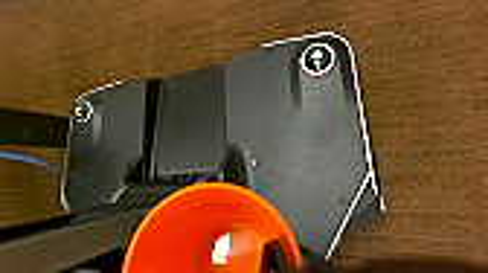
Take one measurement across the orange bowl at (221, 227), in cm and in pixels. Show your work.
Actual size ≈ 7.6 cm
Opposite edges: (137, 227), (289, 227)
Apparent size = 289 - 137 = 152 px
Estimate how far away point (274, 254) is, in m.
0.110
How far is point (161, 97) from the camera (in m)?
0.610
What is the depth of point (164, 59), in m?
0.681
